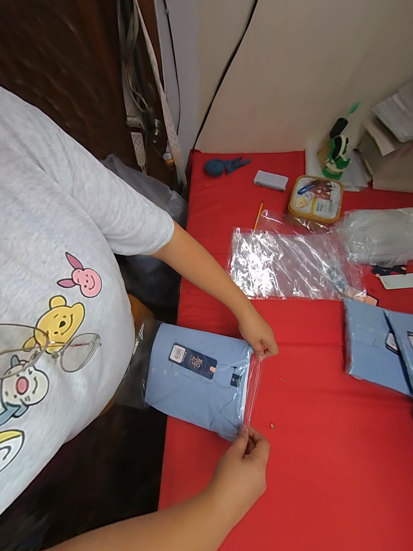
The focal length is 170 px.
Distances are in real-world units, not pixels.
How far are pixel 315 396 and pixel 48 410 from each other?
0.537 metres

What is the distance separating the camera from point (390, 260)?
55.7 cm

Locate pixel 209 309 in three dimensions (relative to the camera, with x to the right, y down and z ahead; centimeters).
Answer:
(1.0, 10.5, 53.6)

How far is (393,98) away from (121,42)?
36.77 inches

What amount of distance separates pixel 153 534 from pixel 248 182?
96.2cm

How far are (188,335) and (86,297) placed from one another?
302 millimetres

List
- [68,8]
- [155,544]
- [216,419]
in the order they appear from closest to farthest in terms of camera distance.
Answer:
[155,544], [216,419], [68,8]

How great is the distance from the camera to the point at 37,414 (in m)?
0.169

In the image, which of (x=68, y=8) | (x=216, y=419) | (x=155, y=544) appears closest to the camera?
(x=155, y=544)

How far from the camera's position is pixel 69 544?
213 mm

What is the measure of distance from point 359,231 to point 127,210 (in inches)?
28.38

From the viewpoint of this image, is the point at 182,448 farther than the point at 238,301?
Yes

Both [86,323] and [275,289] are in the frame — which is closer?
[86,323]

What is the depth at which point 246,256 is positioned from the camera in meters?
0.618

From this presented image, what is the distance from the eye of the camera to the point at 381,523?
36.5 cm

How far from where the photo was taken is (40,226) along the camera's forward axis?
0.175 metres

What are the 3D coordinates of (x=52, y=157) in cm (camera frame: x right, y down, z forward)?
(-15.3, -11.7, 17.3)

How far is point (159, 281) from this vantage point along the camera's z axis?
1034mm

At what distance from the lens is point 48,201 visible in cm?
17.6

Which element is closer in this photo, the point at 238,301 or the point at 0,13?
the point at 238,301

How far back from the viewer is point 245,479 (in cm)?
28.5

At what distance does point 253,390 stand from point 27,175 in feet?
1.674

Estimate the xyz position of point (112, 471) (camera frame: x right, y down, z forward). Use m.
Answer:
(-0.462, 0.962, 0.861)
